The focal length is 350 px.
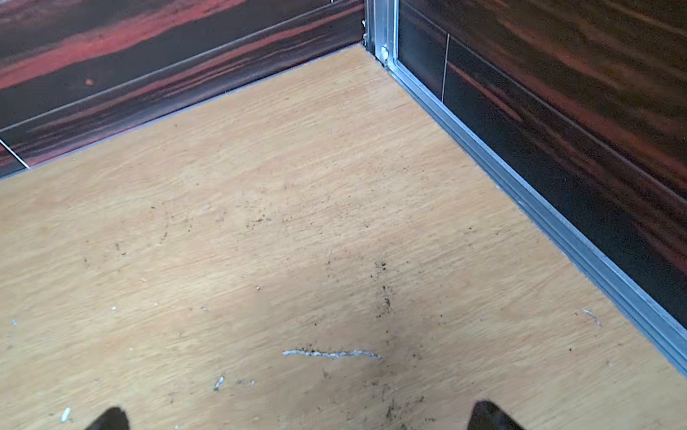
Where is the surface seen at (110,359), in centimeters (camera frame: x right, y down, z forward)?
(-17.4, 10.1, 23.6)

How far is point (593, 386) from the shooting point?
0.725ft

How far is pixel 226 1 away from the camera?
0.396 meters

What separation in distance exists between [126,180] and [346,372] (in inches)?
12.17

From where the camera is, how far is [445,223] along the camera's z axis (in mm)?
299

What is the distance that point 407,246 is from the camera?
28.5 centimetres

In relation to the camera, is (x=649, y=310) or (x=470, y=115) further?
(x=470, y=115)

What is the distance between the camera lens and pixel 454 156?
1.140ft

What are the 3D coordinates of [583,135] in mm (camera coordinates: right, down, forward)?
(174, -54, 295)

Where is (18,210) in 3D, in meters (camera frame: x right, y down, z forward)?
(-0.372, -0.005, 0.349)

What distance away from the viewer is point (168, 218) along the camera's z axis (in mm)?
319

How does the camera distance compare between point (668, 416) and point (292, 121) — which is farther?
point (292, 121)

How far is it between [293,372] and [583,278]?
204 mm

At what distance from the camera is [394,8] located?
0.445 m

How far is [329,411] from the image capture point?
0.699 ft

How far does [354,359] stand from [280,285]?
76mm

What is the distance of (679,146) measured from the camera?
24.3 centimetres

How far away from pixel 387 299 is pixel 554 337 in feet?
0.329

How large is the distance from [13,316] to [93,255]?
0.078m

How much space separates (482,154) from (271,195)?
0.709ft

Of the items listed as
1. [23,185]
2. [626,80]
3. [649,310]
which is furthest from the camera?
[23,185]

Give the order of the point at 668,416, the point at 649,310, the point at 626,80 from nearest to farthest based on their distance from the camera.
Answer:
1. the point at 668,416
2. the point at 626,80
3. the point at 649,310

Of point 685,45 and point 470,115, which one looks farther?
point 470,115
